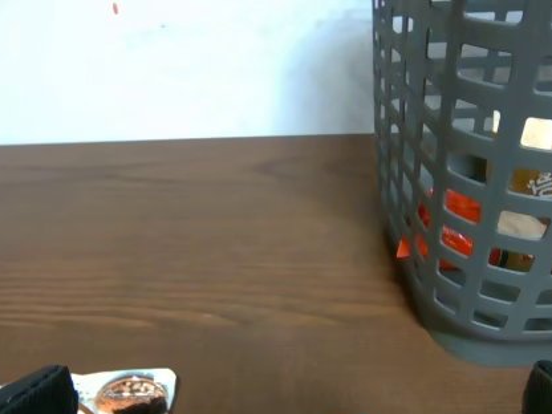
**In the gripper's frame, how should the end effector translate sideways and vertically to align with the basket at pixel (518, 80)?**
9.1 cm to the right and 5.5 cm up

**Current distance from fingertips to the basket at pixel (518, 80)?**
about 14.6 cm

